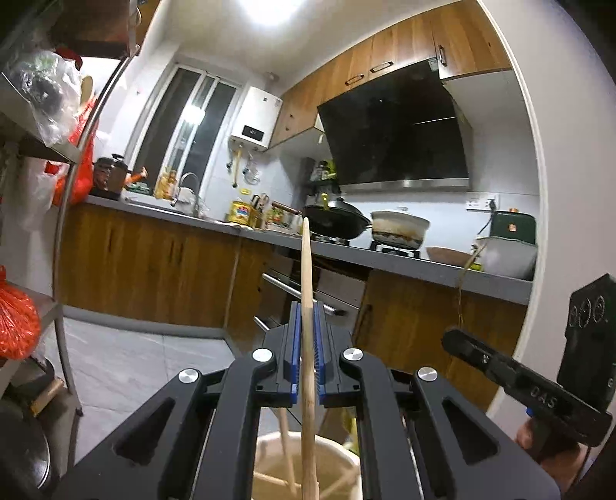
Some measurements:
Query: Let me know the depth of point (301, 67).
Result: 1707 mm
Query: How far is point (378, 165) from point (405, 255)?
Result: 616 mm
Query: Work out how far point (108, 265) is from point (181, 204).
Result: 772 mm
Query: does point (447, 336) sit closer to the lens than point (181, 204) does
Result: Yes
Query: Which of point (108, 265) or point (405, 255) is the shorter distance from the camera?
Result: Point (405, 255)
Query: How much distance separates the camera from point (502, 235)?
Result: 593 mm
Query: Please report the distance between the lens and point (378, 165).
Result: 1216 mm
